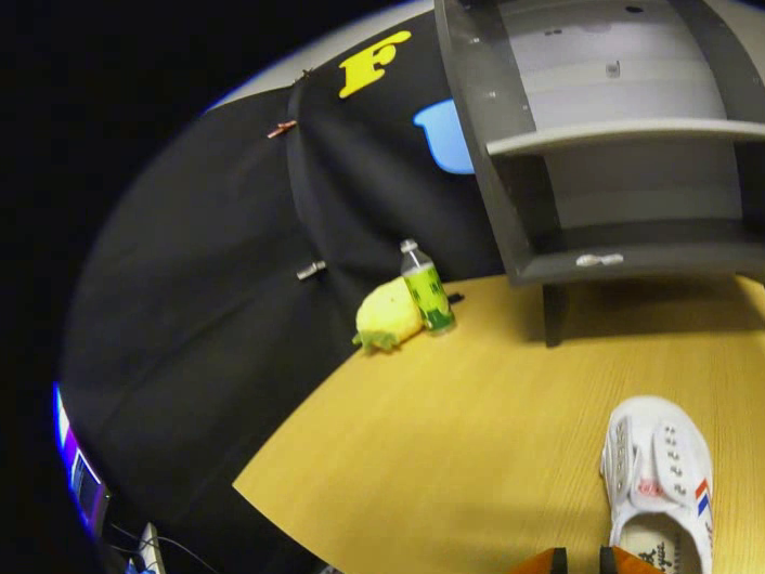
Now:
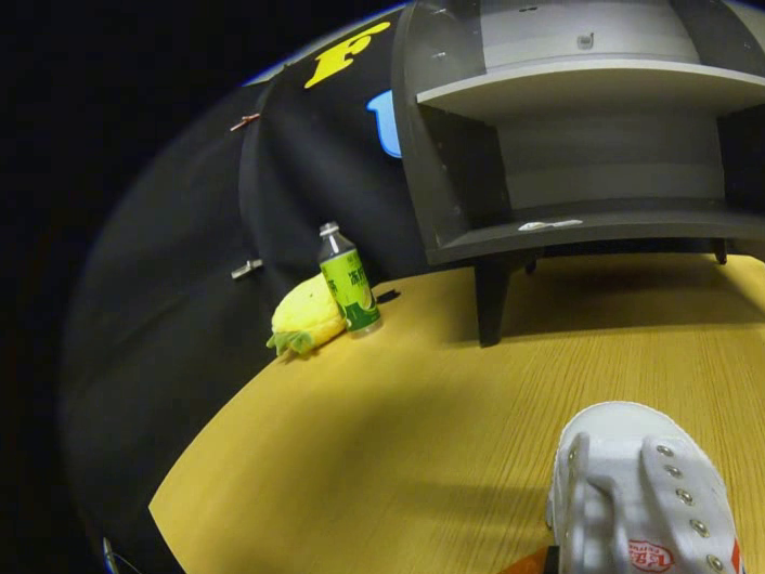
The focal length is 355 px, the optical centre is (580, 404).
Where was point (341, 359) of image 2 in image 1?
[425, 355]
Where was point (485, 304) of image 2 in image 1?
[551, 316]
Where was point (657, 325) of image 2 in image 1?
[680, 333]
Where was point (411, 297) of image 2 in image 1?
[477, 300]
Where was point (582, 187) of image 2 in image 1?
[621, 210]
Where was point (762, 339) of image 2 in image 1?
[760, 345]
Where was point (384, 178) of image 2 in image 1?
[440, 190]
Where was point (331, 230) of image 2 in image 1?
[410, 246]
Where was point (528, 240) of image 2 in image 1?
[585, 274]
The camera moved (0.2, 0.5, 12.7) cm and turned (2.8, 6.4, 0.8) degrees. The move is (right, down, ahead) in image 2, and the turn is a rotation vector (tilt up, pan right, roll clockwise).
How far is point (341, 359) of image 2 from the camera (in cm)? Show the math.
Same point in image 1: (425, 355)
Lens distortion: too large to triangulate
Estimated depth: about 42.1 cm
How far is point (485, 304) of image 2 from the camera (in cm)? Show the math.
Same point in image 1: (551, 316)
Lens distortion: too large to triangulate
Estimated depth: about 35.2 cm
